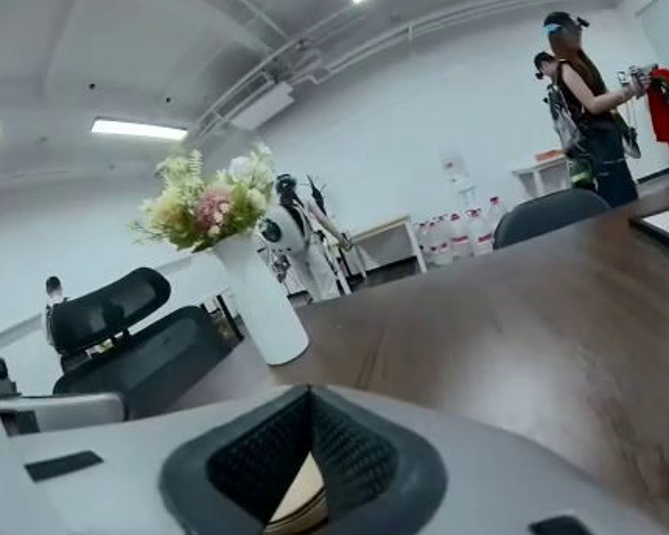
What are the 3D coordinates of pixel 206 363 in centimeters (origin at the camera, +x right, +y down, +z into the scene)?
(-38.8, 29.4, 62.8)

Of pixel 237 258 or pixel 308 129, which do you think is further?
pixel 308 129

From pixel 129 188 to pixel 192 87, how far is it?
1.77 metres

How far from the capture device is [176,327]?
64.0cm

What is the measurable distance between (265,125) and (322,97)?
97.7 cm

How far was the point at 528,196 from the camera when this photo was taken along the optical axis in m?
2.38

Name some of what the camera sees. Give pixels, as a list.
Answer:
- bowl (297, 489)

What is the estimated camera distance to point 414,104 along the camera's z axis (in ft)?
8.32

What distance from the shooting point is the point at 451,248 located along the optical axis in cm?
256.6

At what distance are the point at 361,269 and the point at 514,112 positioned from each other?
9.391 feet

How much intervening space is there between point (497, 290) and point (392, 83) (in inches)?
128.63

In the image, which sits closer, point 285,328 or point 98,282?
point 285,328

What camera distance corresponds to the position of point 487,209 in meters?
2.43

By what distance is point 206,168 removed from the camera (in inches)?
144.69

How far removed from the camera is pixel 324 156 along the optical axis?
10.062 ft

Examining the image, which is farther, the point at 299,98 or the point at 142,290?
the point at 299,98

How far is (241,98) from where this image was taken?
240.6 cm

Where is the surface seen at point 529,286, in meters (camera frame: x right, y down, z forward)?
(0.282, 0.027, 0.290)
